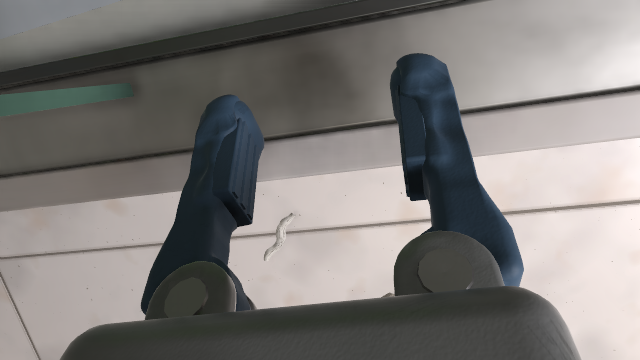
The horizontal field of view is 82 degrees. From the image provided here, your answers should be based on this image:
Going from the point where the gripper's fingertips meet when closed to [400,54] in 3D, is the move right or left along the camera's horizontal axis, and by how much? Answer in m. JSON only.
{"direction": "right", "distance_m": 0.030}

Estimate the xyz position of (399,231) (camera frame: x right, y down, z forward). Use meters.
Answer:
(0.086, 0.056, 0.401)

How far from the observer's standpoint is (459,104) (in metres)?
0.144

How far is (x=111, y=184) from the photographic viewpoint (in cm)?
17.3

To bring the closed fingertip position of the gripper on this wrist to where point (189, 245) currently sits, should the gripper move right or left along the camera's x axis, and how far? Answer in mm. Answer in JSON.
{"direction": "left", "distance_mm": 31}

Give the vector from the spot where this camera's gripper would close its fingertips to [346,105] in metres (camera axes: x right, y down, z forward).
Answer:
(0.010, -0.006, 0.029)

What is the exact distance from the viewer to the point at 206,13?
158mm

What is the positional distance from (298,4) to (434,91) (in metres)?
0.082

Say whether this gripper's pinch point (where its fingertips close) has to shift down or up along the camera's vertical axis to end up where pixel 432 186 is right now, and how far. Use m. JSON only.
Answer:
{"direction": "down", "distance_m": 0.025}

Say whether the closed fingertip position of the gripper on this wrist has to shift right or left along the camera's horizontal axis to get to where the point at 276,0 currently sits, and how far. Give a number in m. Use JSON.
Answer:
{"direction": "left", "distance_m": 0.019}

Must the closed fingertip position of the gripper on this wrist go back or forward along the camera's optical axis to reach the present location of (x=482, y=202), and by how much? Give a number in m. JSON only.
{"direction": "back", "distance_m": 0.047}

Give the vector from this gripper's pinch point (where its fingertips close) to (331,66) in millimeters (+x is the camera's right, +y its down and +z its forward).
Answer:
(4, -21, 25)

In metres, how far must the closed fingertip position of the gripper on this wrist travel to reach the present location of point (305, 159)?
0.039

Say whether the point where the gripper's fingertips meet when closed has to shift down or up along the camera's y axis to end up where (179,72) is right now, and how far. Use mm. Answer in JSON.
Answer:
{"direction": "up", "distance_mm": 21}

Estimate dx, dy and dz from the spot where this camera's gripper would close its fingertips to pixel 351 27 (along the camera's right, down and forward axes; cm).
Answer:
(1.1, -3.4, 2.0)

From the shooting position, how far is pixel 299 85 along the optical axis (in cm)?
15.0

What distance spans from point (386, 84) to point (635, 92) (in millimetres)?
87

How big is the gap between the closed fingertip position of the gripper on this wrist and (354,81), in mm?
32

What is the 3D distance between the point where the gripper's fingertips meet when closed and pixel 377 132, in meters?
0.036

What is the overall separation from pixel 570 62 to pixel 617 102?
22 millimetres
